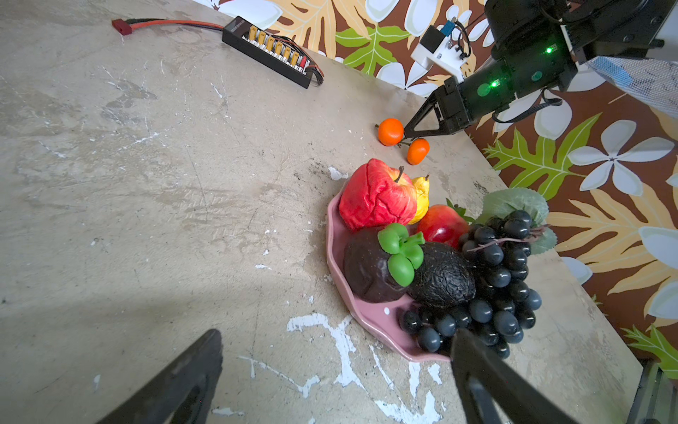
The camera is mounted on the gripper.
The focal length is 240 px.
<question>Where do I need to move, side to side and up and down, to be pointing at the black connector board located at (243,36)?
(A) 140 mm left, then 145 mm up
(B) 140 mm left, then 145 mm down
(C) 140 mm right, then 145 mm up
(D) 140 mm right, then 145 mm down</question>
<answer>A</answer>
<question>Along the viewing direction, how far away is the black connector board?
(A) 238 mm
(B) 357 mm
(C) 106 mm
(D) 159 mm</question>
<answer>B</answer>
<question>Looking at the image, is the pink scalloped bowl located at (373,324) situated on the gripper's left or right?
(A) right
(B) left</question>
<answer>A</answer>
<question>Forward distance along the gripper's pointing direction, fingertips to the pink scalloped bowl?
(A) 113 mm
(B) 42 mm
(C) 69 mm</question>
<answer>C</answer>
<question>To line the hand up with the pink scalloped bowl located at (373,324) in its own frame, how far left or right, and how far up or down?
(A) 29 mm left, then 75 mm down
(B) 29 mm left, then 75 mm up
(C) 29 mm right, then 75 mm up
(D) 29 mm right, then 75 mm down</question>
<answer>D</answer>
